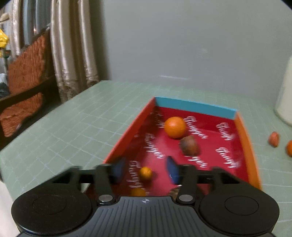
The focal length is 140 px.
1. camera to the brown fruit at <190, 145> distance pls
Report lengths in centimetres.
19.2 centimetres
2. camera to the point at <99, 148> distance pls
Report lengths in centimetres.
23.0 centimetres
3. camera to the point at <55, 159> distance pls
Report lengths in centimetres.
20.2 centimetres
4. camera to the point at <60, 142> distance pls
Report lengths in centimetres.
24.0 centimetres
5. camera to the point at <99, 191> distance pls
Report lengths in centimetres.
6.5 centimetres
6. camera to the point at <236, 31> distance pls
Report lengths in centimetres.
29.6 centimetres
